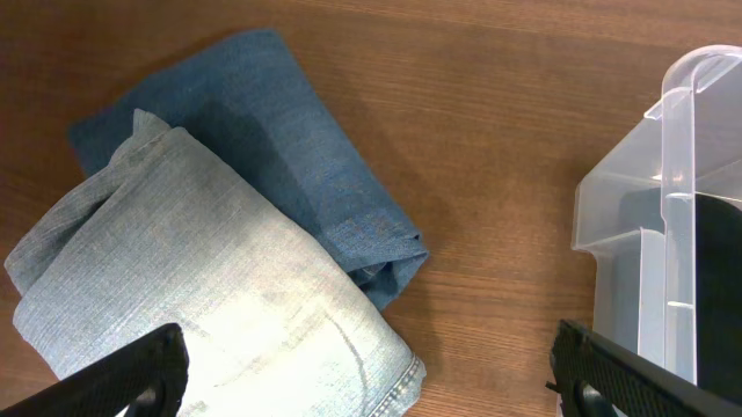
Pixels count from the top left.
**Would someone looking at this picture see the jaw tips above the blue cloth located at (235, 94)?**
no

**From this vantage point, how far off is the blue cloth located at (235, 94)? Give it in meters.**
0.290

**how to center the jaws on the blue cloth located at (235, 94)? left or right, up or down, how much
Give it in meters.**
0.105 to the left, 0.025 up

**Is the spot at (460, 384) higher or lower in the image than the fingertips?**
lower

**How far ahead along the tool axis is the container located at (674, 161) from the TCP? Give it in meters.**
0.102

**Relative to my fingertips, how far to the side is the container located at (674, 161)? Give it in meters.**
0.147 to the right

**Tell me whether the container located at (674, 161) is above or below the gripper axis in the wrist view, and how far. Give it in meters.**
0.014 up

